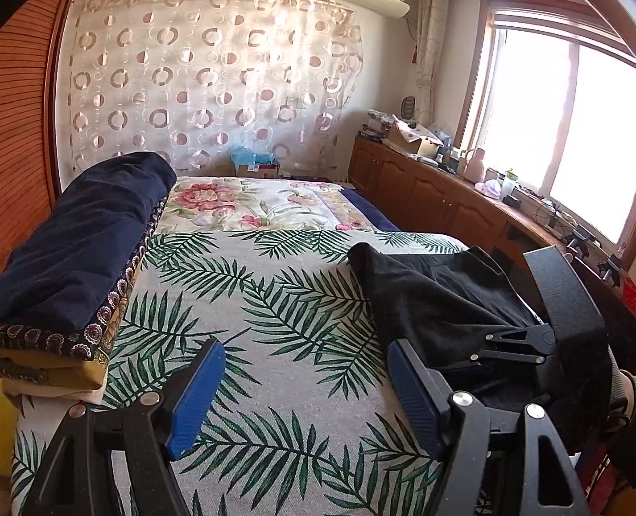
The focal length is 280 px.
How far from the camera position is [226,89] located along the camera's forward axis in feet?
5.06

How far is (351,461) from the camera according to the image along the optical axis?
0.491 ft

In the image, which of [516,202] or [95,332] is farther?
[516,202]

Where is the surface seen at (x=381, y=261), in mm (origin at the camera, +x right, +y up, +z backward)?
(76, -4, -325)

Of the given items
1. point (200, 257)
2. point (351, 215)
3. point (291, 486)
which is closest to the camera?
point (291, 486)

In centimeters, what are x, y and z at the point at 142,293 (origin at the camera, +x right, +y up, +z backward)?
(-17.8, -3.4, -23.8)

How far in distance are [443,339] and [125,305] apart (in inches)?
11.38

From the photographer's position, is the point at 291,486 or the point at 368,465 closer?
the point at 291,486

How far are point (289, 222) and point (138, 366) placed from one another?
85.8 centimetres

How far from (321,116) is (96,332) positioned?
2097 mm

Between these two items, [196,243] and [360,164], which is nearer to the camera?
[196,243]

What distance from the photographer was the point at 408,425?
0.587 ft

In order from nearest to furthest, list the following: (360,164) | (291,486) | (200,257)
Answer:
(291,486)
(200,257)
(360,164)

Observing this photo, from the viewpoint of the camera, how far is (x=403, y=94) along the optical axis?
6.495 ft

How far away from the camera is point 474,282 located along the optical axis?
36.4 centimetres

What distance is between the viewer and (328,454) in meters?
0.15

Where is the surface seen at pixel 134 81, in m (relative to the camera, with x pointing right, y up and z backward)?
(-1.175, 1.194, -1.225)

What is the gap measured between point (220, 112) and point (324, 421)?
194.7 centimetres

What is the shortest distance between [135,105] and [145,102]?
0.07 m

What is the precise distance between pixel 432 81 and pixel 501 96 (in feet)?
1.89

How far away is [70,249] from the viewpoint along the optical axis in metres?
0.16

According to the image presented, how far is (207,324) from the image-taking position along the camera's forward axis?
0.23 meters

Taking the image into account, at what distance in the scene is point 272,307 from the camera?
26.4cm
